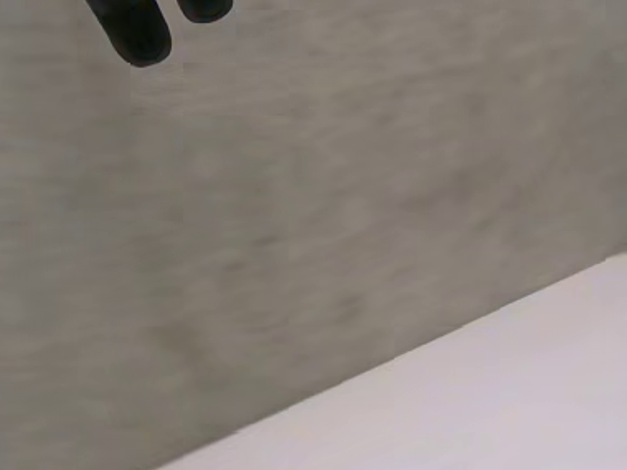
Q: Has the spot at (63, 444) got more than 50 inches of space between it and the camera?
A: no
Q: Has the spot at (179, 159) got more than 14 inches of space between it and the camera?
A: yes
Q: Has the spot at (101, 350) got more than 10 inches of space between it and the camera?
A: yes
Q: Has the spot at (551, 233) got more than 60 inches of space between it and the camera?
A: no
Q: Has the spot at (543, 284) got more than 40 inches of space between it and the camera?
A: no
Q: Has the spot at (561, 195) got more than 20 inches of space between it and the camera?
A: yes
